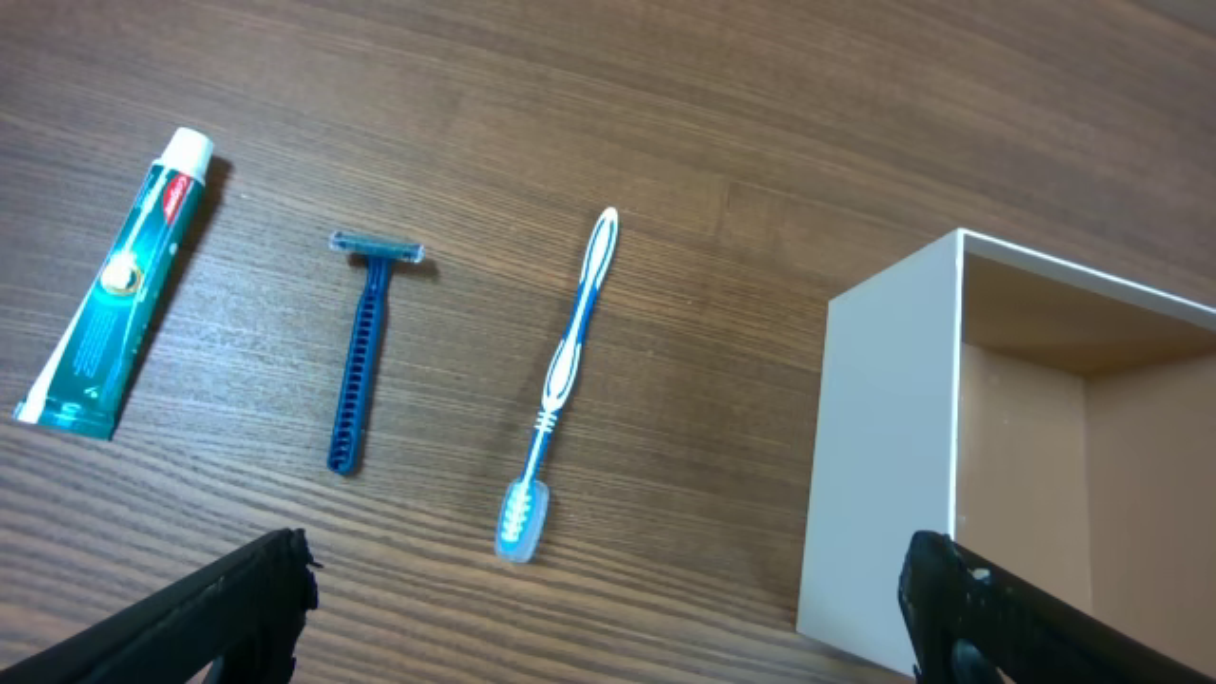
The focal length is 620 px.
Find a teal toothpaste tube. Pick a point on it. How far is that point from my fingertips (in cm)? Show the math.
Where the fingertips would meet: pixel (602, 562), depth ≈ 9.5 cm
Teal toothpaste tube: pixel (73, 399), depth ≈ 25.9 cm
Ahead = object depth - fingertip depth = 25.9 - 9.5 = 16.4 cm
Right of the fingertips ≈ -22.7 cm
Down from the fingertips ≈ -1.0 cm
Distance = √(ahead² + right² + down²) = √(16.4² + (-22.7)² + (-1.0)²) = 28.0 cm
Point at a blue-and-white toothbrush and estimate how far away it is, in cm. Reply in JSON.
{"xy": [525, 504], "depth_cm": 27.6}
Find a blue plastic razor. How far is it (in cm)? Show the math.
Pixel: (386, 253)
Opposite edges: (341, 474), (378, 239)
Span in pixels = √((378 - 341)² + (474 - 239)²) = 238 px
Actual span ≈ 11.1 cm
Distance from the camera = focal length × actual span / span in pixels = 620 × 11.1 / 238 = 28.9 cm
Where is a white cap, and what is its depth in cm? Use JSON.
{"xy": [187, 151], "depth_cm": 28.3}
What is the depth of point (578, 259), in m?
0.334
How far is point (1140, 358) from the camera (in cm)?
34.7
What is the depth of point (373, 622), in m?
0.270
